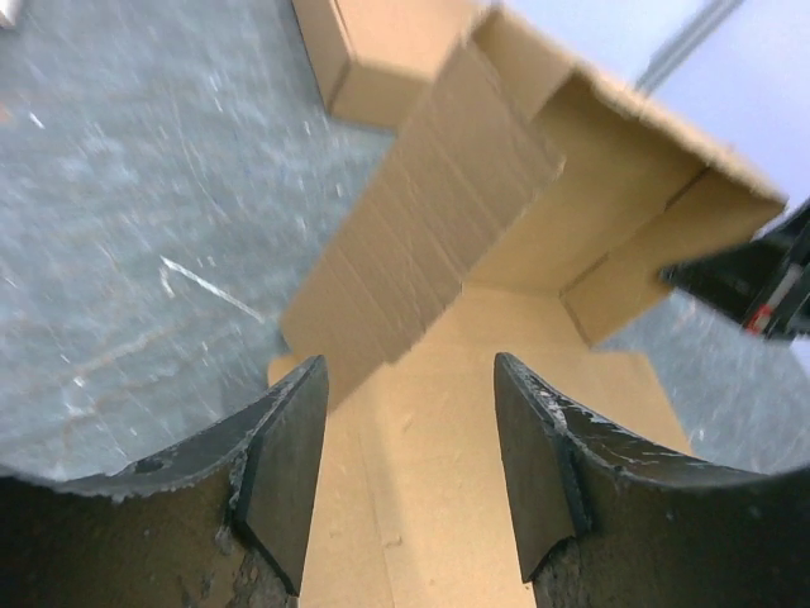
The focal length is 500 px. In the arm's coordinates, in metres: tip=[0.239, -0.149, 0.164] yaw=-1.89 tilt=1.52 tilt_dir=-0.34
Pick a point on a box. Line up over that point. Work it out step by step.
Box: pixel (377, 51)
Spot straight below the gripper: (271, 494)
Error right in the picture ≈ 0.014 m
Error up in the picture ≈ 0.349 m
Picture right, in the arm's axes = (cos(yaw), sin(yaw)) = (cos(-1.89), sin(-1.89)) = (-0.314, -0.949)
Picture up, in the arm's axes = (-sin(yaw), cos(yaw)) = (0.949, -0.314)
Move = error right × picture right + error up × picture up = 0.014 × (-0.314, -0.949) + 0.349 × (0.949, -0.314) = (0.327, -0.123) m
Goal = tip + move = (0.239, -0.149) + (0.327, -0.123) = (0.566, -0.272) m
Distance to move = √(0.327² + (-0.123)²) = 0.349 m
Lined up before the move (within 0.02 m)? 0.349 ≥ 0.02, so no
